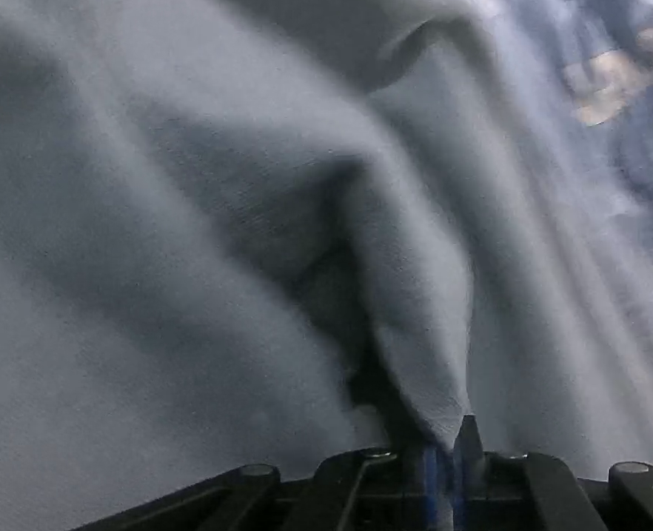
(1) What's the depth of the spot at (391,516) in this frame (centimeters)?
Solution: I'd estimate 9 centimeters.
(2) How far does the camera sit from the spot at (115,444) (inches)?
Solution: About 4 inches.
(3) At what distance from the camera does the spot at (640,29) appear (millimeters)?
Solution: 562 millimeters.
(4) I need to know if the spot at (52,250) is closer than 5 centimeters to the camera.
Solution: No
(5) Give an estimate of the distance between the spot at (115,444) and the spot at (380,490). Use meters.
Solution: Approximately 0.05 meters.
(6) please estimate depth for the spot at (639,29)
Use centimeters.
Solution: The camera is 56 centimeters from the spot at (639,29).
